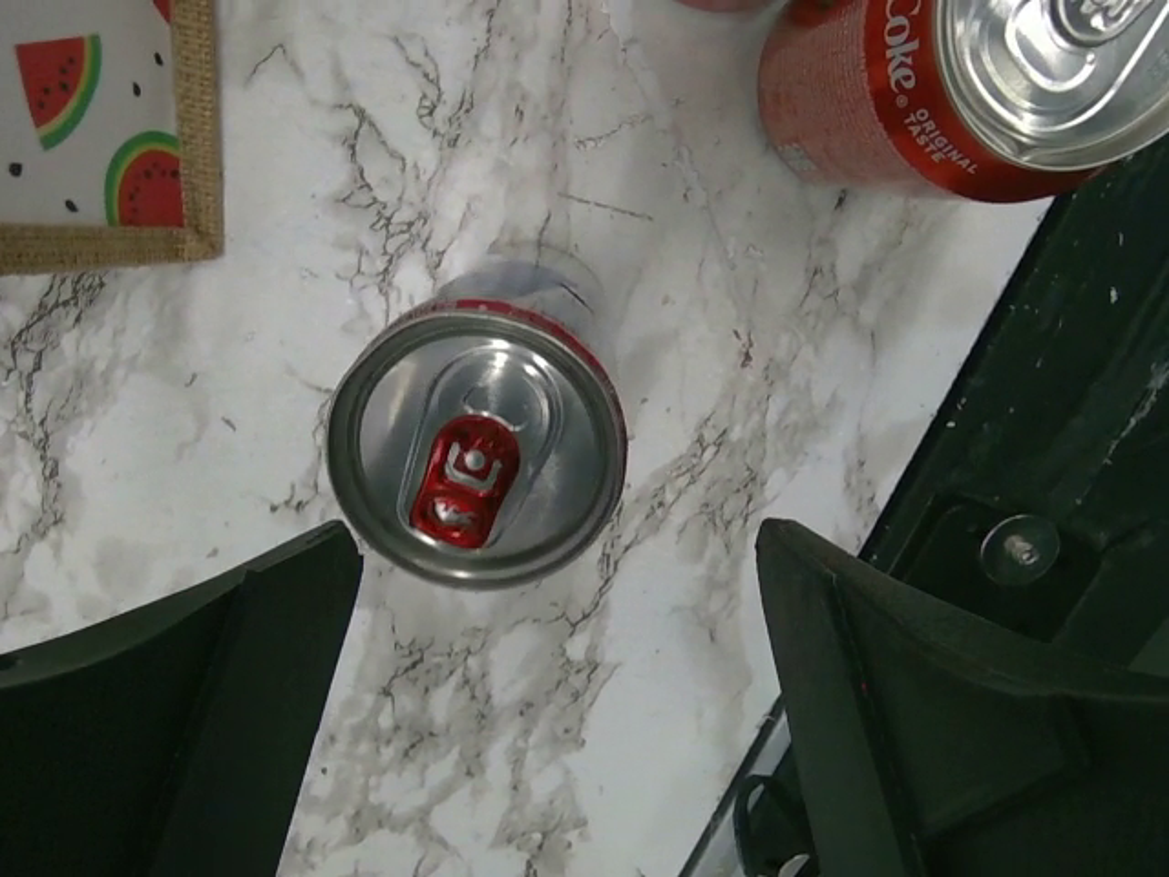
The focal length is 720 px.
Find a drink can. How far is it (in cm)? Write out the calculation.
Pixel: (477, 446)
Endpoints: (328, 438), (620, 405)
Apparent size = √((620 - 328)² + (438 - 405)²) = 294 px
Physical size ≈ 5.1 cm
Depth = focal length · physical size / apparent size = 720 · 5.1 / 294 = 12.5 cm
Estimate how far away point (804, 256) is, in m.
0.242
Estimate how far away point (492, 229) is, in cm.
23.8
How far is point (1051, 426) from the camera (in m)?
0.262
